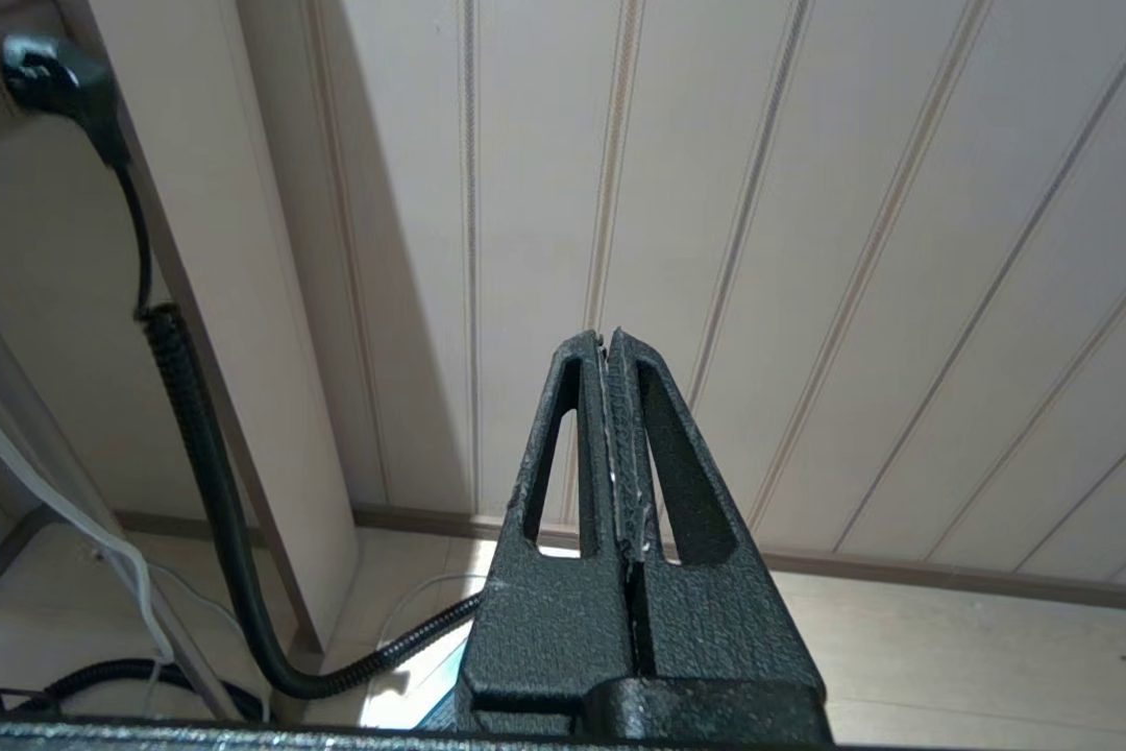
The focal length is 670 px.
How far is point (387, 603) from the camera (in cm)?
86.0
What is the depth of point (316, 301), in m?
0.701
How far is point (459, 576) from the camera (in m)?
0.892
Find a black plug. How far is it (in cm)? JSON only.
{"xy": [57, 79], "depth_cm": 30.8}
